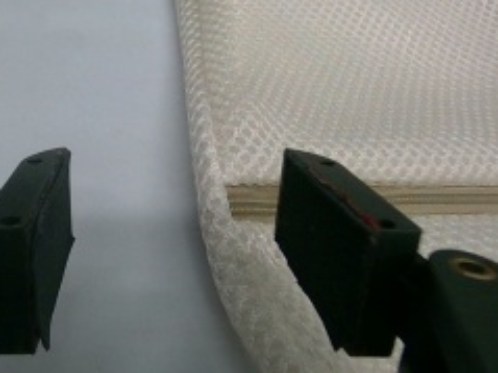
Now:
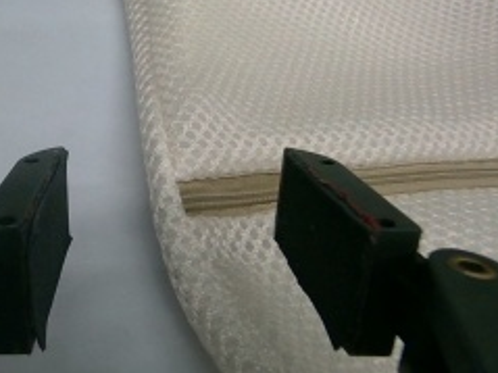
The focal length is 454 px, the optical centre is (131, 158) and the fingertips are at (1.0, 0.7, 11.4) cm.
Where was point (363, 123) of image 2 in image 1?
[414, 142]
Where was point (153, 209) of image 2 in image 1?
[200, 210]
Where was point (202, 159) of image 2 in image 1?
[251, 165]
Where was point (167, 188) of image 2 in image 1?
[216, 190]
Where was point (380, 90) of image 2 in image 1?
[431, 110]
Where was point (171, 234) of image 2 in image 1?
[218, 235]
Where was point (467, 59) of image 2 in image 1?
out of view
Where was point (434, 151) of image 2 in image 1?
[487, 174]
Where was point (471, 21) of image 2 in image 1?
out of view
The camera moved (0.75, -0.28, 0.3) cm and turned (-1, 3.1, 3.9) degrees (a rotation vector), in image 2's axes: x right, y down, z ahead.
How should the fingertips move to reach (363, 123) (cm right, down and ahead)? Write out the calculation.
Match in image 1: (414, 142)
Lens distortion: small
Without the rotation = (414, 142) rotated by (1, -3.1, -3.9) degrees = (379, 117)
Disparity in x = 379 − 363 = 16 px
Pixels from centre = 379 − 131 = 248 px
Depth = (focal length × move right − pixels from centre × move ahead) ÷ disparity = (454 × 0.75 − 248 × 0.3) ÷ 16 = (340.5 − 74.4) ÷ 16 = 266.1 ÷ 16 = 16.6 cm
Right of the camera = (x − centre x) × depth ÷ focal length = (363 − 131) × 16.6 ÷ 454 = 8.5 cm
Down from the camera = (y − centre y) × depth ÷ focal length = (123 − 158) × 16.6 ÷ 454 = -1.3 cm
From the fingertips = (right, down, depth) − fingertips = (8.5, -1.3, 16.6) − (1.0, 0.7, 11.4) = (7.5, -2.0, 5.2) cm
Would closing now pinch that exact spot? no
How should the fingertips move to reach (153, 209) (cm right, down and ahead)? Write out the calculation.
Match in image 1: (200, 210)
Lens distortion: small
Without the rotation = (200, 210) rotated by (1, -3.1, -3.9) degrees = (178, 198)
Disparity in x = 178 − 153 = 25 px
Pixels from centre = 178 − 131 = 47 px
Depth = (focal length × move right − pixels from centre × move ahead) ÷ disparity = (454 × 0.75 − 47 × 0.3) ÷ 25 = (340.5 − 14.1) ÷ 25 = 326.4 ÷ 25 = 13.1 cm
Right of the camera = (x − centre x) × depth ÷ focal length = (153 − 131) × 13.1 ÷ 454 = 0.6 cm
Down from the camera = (y − centre y) × depth ÷ focal length = (209 − 158) × 13.1 ÷ 454 = 1.5 cm
From the fingertips = (right, down, depth) − fingertips = (0.6, 1.5, 13.1) − (1.0, 0.7, 11.4) = (-0.4, 0.8, 1.7) cm
Would closing now pinch that exact spot? maybe
